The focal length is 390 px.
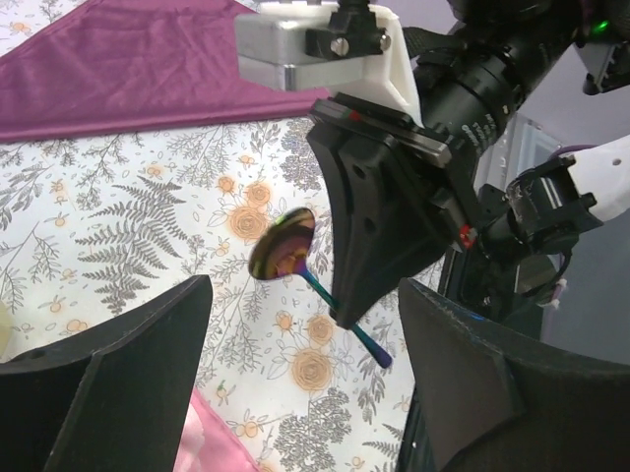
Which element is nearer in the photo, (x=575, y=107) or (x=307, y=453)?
(x=307, y=453)

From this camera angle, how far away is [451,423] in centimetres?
9.5

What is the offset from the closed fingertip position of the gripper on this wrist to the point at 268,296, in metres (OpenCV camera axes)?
(-0.039, 0.041, 0.254)

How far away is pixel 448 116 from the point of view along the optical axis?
185 millimetres

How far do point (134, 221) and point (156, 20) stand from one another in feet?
1.062

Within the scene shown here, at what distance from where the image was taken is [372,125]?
0.571 ft

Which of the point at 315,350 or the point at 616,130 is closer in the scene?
the point at 315,350

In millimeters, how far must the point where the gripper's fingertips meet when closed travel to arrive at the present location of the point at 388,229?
66

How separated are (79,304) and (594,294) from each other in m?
0.630

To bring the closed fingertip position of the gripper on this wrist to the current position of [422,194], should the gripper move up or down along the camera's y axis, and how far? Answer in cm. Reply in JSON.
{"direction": "up", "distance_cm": 4.0}

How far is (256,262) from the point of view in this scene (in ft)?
0.546

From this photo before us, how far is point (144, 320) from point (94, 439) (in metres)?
0.032

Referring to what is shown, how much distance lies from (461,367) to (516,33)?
0.174 metres

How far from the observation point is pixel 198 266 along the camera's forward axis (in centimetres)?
39.8

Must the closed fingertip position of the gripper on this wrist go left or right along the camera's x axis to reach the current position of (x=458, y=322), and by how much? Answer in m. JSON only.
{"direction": "right", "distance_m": 0.039}

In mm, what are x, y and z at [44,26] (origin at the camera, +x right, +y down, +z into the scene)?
(-335, -273, 487)

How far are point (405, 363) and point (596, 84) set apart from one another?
0.302 metres

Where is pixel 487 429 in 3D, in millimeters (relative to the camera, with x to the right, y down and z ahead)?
(36, 38, 76)

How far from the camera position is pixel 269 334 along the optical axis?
38.6 cm

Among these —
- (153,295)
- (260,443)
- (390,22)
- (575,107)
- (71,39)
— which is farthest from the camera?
(575,107)

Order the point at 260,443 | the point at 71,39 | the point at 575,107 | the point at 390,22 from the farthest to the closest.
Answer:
the point at 575,107 → the point at 71,39 → the point at 260,443 → the point at 390,22

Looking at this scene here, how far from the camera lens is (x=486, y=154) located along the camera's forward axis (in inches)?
23.62

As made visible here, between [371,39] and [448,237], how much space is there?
0.118 metres

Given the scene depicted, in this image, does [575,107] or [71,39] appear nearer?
[71,39]

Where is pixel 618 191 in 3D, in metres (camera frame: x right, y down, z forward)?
(0.286, -0.044, 0.350)

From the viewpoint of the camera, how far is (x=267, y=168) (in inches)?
18.74

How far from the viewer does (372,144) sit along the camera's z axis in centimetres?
16.6
